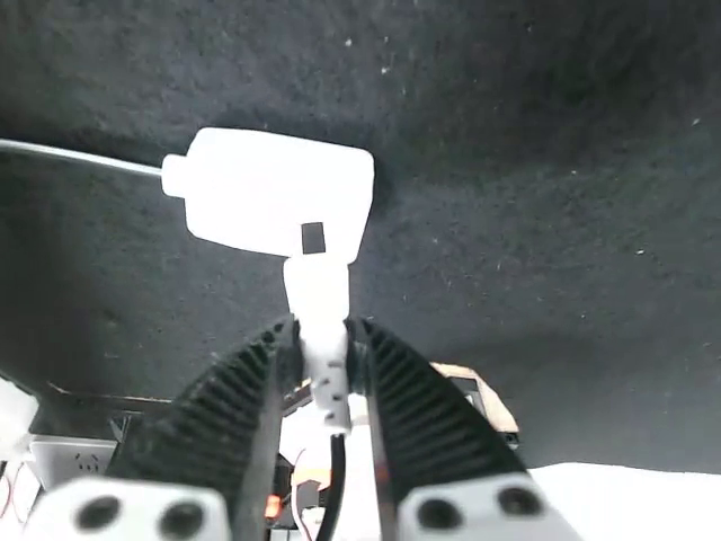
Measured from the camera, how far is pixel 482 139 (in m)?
0.140

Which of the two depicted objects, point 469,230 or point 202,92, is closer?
point 202,92

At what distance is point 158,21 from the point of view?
11.8 cm

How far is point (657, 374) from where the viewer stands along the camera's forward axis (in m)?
0.227

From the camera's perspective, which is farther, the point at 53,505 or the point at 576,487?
the point at 576,487

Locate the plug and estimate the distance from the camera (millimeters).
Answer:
[319,310], 122 millimeters

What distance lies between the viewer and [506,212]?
0.159 m

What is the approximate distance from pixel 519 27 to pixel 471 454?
9.4 cm

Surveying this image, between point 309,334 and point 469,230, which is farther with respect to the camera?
point 469,230

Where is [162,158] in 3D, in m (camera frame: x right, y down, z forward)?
(-0.054, -0.030, 0.146)

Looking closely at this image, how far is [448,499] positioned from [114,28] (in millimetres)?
121

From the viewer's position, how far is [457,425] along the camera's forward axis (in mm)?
93

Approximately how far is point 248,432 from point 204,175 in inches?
2.75

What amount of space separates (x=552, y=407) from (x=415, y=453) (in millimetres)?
188

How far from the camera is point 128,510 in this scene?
0.074 metres

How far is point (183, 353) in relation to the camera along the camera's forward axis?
0.218 meters

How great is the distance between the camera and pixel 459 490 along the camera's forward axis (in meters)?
0.079

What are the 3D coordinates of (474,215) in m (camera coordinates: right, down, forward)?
(0.038, -0.015, 0.160)
